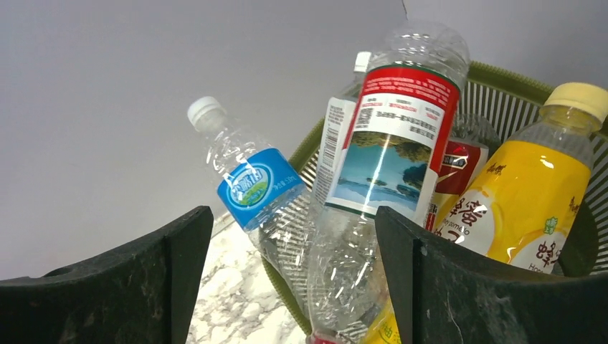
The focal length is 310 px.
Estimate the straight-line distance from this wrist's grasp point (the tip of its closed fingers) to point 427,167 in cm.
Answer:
8.3

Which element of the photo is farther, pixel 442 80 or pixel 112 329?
pixel 442 80

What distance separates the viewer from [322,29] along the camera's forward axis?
0.47 m

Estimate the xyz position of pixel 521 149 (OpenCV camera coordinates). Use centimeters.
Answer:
(12.5, -1.4, 17.9)

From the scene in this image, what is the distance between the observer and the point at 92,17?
343 millimetres

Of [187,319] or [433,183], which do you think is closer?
[187,319]

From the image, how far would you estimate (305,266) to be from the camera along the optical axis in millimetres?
222

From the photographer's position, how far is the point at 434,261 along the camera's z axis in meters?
0.08

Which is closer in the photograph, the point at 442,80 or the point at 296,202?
the point at 442,80

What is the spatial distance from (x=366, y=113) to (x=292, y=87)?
1.213ft

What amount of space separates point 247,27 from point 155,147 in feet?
0.80

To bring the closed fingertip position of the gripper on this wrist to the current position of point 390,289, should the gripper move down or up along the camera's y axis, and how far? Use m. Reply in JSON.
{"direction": "down", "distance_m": 0.029}

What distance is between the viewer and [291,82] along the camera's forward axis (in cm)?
52.6

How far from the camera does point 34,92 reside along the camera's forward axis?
1.222ft

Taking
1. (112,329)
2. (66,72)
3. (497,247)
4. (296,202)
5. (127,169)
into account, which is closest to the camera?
(112,329)

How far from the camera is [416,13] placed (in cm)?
50.2

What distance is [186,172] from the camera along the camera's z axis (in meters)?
0.57

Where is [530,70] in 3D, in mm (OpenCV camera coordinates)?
(247, -114, 338)

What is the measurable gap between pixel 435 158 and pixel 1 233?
2.193 feet

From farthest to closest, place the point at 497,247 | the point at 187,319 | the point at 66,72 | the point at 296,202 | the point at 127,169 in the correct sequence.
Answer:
1. the point at 127,169
2. the point at 66,72
3. the point at 296,202
4. the point at 497,247
5. the point at 187,319

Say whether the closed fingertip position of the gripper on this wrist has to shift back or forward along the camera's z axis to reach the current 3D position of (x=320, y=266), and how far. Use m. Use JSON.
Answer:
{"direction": "forward", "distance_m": 0.039}

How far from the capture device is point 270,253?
0.784 ft

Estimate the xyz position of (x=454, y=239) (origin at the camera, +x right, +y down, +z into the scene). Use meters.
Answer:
(0.086, 0.038, 0.179)

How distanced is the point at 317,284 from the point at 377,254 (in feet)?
0.14

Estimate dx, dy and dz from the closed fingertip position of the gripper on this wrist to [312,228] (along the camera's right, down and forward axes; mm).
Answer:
(12, 21, 79)

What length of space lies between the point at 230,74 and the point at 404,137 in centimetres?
36.1

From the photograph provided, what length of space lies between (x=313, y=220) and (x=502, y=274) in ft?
0.56
